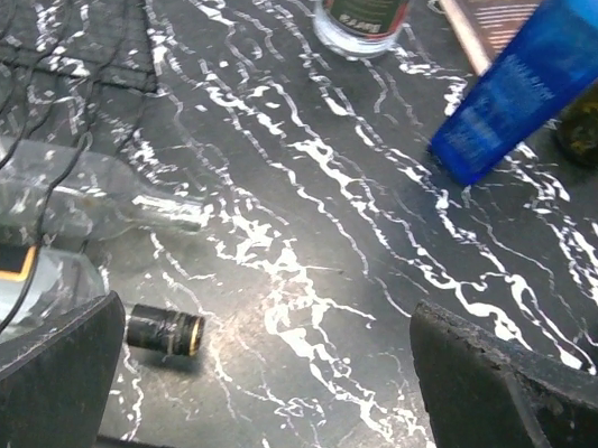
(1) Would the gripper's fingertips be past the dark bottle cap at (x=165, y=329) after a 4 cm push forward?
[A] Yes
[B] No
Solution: B
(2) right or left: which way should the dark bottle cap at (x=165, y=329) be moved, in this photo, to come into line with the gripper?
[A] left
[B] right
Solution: B
